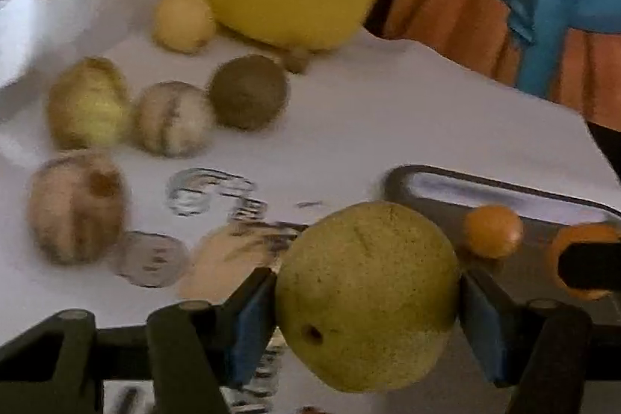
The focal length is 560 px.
Measured along the camera's axes, the move that sends the orange at column 494, row 230 to where the kiwi at column 249, row 89 is comes to 15 cm left, 9 cm up and 4 cm forward.
Horizontal move in the image needed to bring the yellow bowl at column 273, row 1 to the orange at column 494, row 230: right.
Compared with the yellow bowl at column 273, row 1, the orange at column 494, row 230 is, in distance from the camera, closer.
Sliding the yellow bowl at column 273, row 1 over to the orange at column 494, row 230 would move it in the image in this vertical direction: down.
